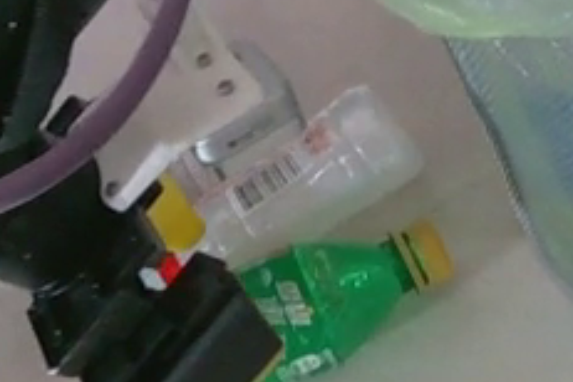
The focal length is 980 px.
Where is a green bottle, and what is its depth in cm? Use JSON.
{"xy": [328, 296], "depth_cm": 44.1}
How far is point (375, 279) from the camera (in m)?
0.45
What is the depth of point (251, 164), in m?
0.50
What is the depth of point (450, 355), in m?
0.45
